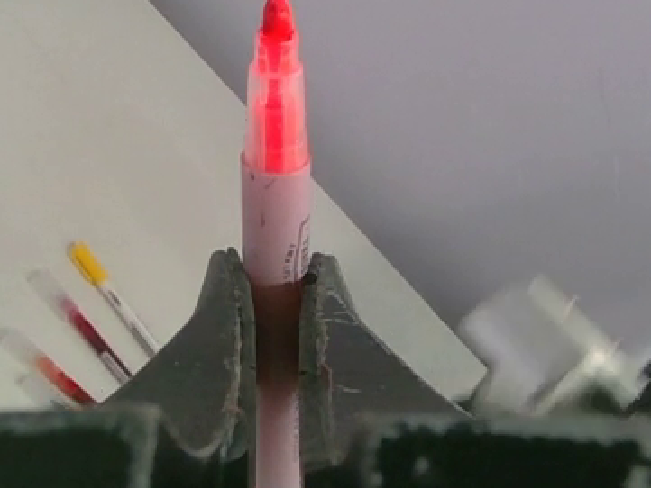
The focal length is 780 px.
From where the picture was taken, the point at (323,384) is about 86 millimetres away.
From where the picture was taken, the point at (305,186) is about 119 millimetres away.
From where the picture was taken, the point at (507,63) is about 834 millimetres away.
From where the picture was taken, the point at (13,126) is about 698 millimetres away.
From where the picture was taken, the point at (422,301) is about 897 millimetres away.
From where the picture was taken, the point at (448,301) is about 956 millimetres away.
